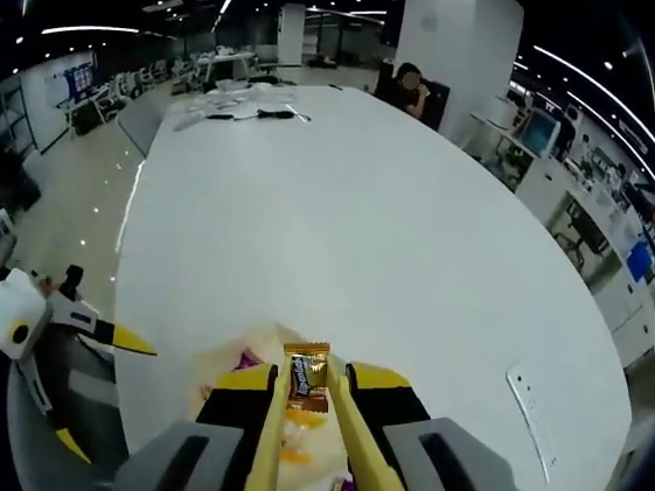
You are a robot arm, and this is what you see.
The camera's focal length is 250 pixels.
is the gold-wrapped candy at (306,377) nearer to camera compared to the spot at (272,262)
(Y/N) Y.
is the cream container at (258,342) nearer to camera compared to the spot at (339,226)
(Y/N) Y.
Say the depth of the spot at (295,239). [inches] 17.2 inches.
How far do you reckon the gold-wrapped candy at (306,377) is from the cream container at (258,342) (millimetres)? 193 millimetres.
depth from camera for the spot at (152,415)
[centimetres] 20.1 centimetres.
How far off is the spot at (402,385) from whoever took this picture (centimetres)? 8.0 centimetres.
